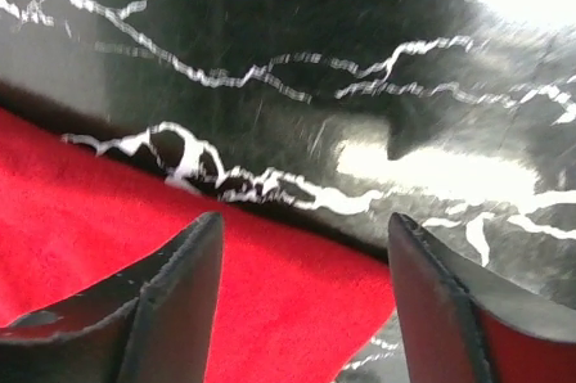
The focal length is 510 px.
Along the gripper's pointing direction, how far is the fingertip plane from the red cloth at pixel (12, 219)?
20 millimetres

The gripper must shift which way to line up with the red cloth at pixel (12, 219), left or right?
left

